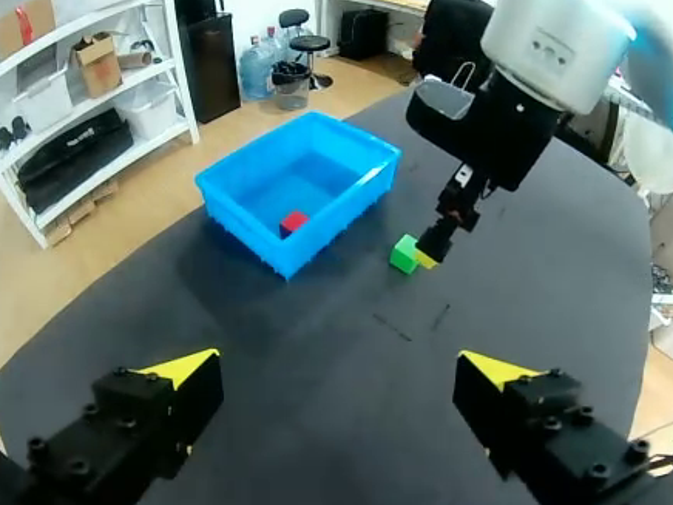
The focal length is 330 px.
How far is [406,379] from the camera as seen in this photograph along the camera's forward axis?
0.306 meters

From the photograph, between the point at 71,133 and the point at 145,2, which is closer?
the point at 145,2

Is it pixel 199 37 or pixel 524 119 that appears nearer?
pixel 524 119

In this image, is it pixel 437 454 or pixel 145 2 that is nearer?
pixel 437 454

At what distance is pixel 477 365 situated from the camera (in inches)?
3.71

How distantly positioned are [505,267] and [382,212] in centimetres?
18.9

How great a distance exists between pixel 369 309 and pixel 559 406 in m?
0.295

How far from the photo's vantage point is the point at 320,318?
1.130 ft

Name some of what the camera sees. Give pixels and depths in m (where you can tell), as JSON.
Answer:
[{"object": "box", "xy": [294, 190], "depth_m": 0.462}, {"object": "red cube", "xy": [294, 223]}]

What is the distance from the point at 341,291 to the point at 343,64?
2778 millimetres

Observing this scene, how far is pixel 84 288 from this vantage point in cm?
113.3

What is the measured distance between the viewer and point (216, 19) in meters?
1.422

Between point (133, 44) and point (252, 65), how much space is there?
84.7 cm

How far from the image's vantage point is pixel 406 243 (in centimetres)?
37.9

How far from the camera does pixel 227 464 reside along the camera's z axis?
24.2cm

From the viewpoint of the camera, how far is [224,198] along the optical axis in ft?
1.149

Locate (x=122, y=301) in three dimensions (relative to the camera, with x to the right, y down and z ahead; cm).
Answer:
(-26.4, 6.4, 33.6)

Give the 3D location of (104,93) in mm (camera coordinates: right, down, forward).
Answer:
(-1075, -716, 1078)
